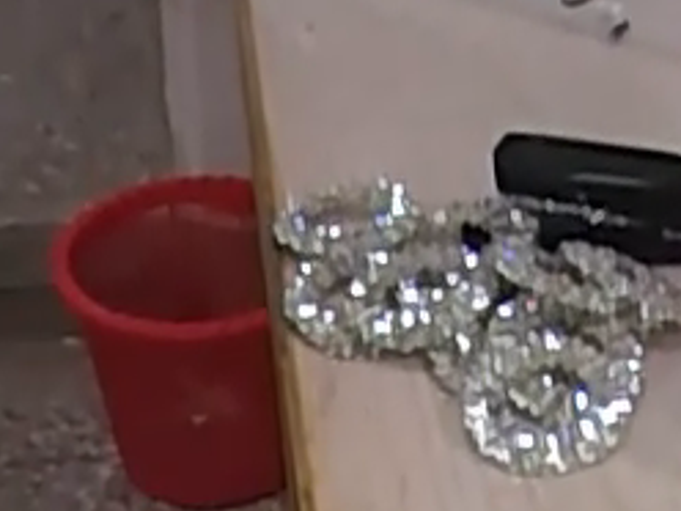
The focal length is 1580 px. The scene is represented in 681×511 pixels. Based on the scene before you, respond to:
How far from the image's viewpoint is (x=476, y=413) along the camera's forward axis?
534mm

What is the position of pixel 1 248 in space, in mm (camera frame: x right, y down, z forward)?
(-382, -7, 1840)

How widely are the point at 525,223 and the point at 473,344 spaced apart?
3.11 inches

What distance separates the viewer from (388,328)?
56.9cm

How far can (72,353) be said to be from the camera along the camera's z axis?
181.4 centimetres

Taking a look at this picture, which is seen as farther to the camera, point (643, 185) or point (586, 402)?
point (643, 185)

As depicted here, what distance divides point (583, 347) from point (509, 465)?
0.171 ft

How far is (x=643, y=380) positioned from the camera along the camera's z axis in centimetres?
55.0

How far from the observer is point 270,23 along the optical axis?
85.1 centimetres

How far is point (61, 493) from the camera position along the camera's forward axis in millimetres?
1597

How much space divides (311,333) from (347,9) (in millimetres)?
298

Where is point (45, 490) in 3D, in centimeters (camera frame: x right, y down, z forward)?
(-29.3, 23.4, 160.3)

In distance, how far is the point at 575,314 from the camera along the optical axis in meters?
0.557

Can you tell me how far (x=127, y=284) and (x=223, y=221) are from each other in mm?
161

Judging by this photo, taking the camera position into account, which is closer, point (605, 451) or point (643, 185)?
point (605, 451)

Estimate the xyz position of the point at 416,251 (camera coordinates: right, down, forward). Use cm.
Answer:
(2.9, -0.2, 60.3)

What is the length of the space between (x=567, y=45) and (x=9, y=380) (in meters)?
1.153

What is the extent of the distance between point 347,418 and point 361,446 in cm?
1.6

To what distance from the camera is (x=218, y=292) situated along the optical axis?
1.676 m

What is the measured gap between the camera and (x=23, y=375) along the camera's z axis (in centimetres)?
182.5
